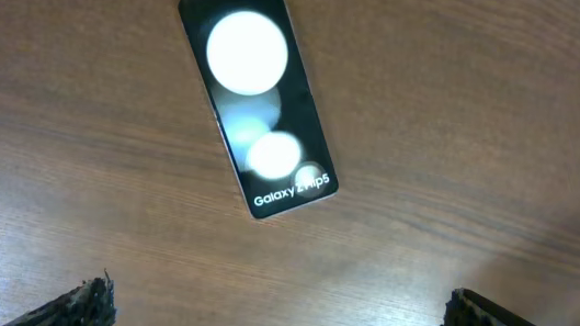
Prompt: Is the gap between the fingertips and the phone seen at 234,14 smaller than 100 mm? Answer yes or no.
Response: No.

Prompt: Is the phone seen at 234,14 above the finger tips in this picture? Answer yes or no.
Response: Yes.

